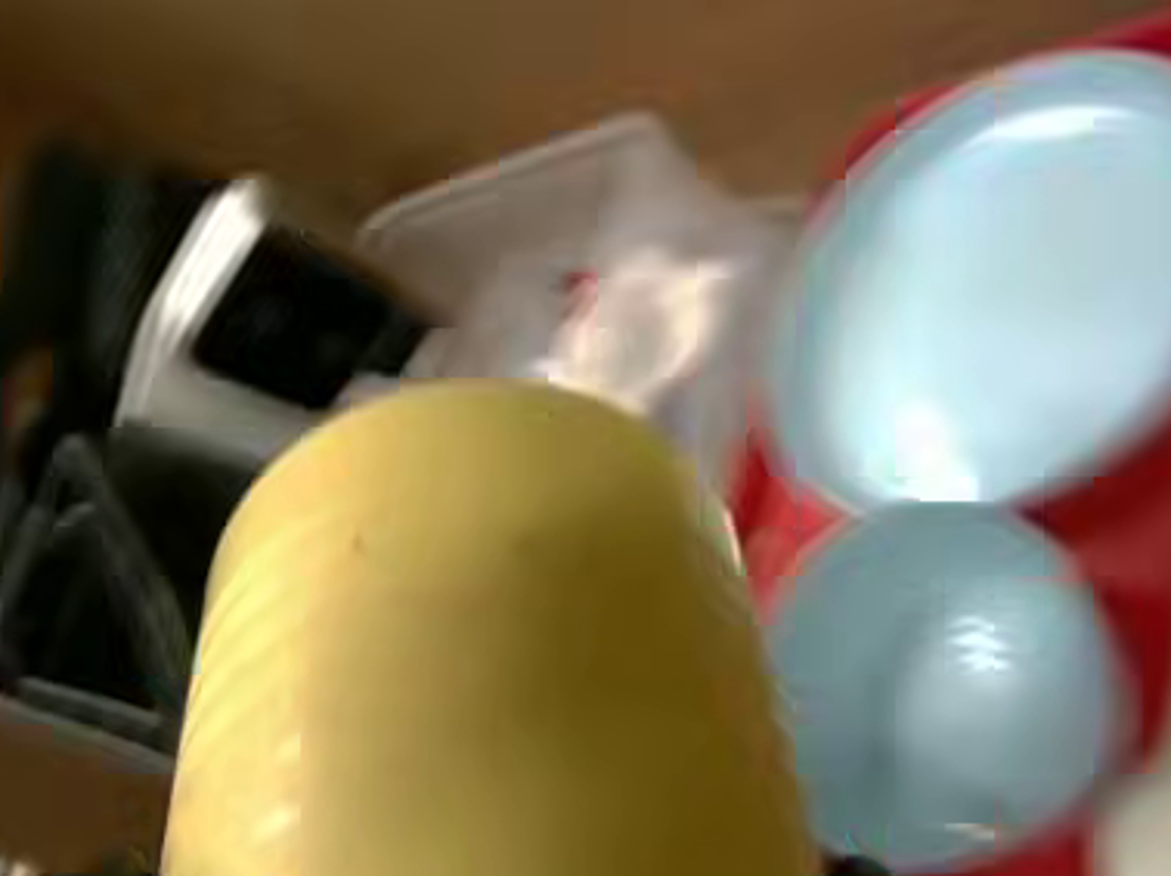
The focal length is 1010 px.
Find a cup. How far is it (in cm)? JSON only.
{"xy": [484, 759], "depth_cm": 7.6}
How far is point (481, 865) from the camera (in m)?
0.072
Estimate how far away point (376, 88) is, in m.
0.778
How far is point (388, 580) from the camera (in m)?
0.086
